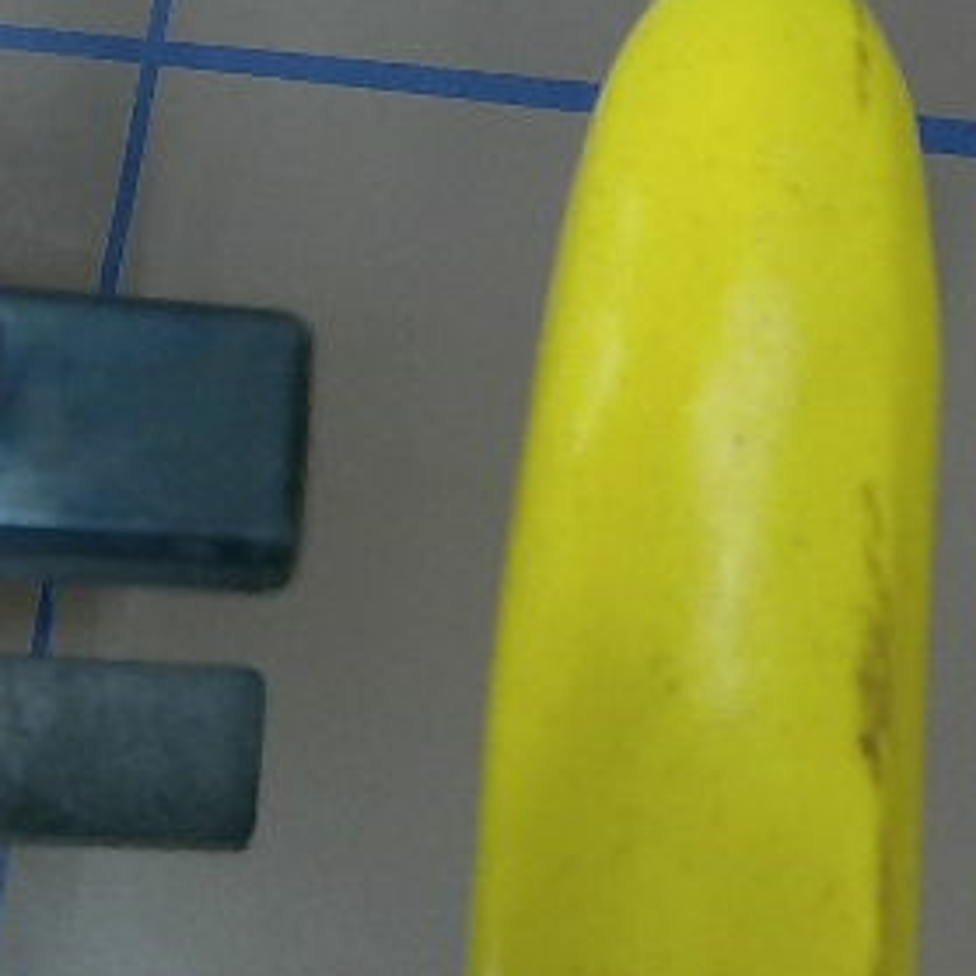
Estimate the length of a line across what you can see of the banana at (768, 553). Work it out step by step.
Real size ≈ 3.6 cm
Opposite edges: (510, 542), (930, 560)
Size in the image = √((930 - 510)² + (560 - 542)²) = 420 px
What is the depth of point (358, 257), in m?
0.572
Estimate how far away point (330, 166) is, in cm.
58.3
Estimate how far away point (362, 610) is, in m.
0.557
